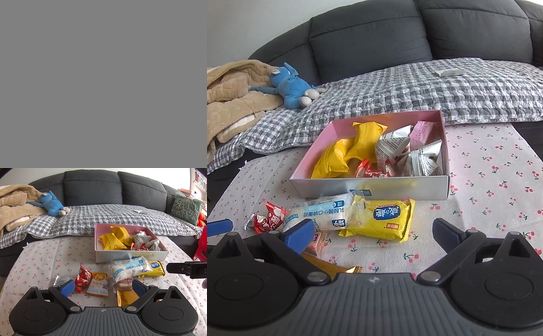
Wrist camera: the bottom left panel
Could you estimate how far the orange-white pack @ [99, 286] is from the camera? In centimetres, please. About 22.2 cm.
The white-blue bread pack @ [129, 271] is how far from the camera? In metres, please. 0.213 m.
